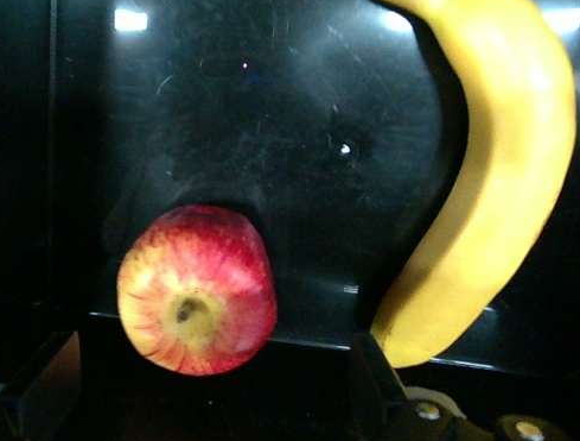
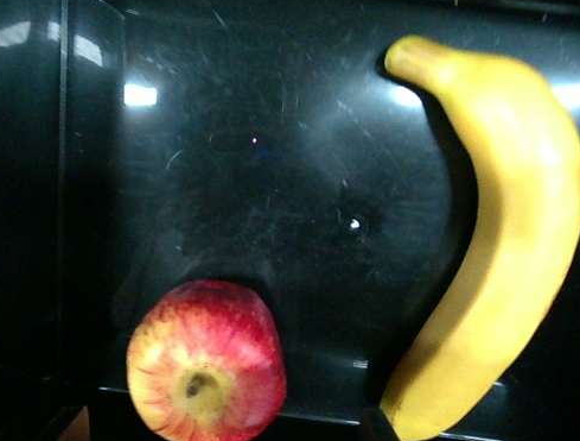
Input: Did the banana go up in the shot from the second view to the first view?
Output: yes
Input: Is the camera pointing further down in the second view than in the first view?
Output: no
